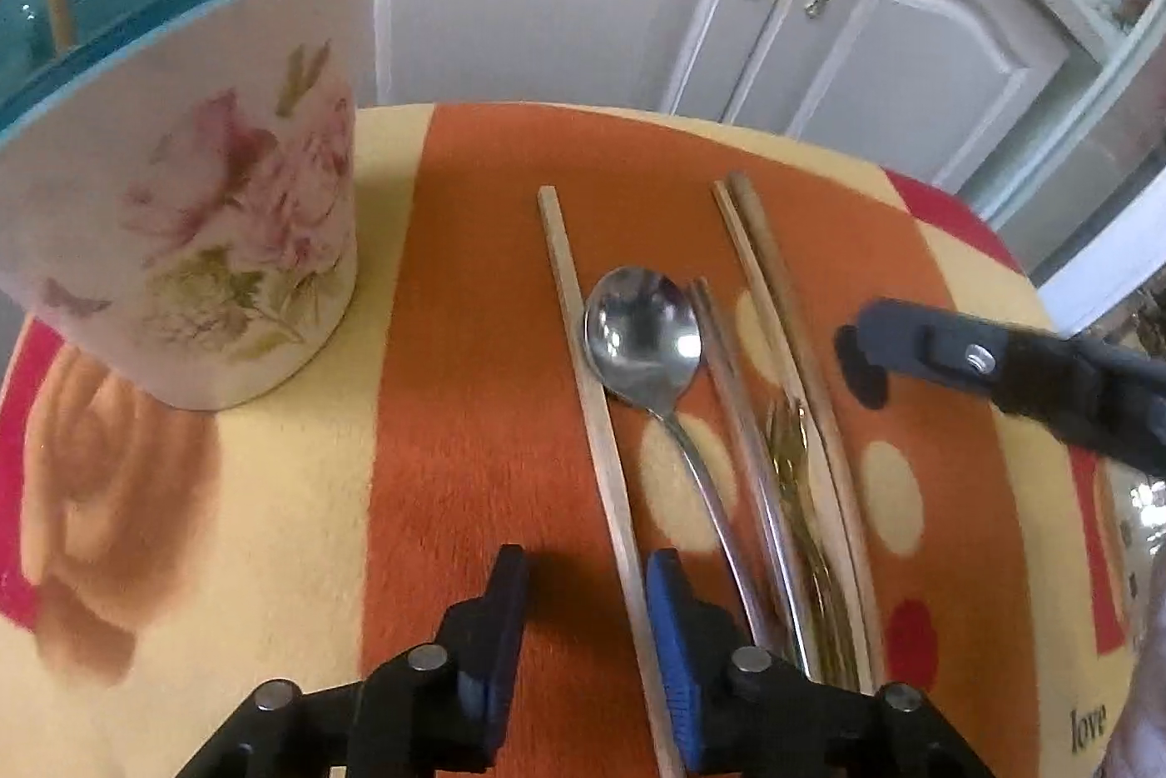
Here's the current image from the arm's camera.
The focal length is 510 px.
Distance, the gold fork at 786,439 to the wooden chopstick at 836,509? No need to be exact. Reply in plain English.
Close to 27 mm.
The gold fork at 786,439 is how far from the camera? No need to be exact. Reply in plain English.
Close to 151 mm.
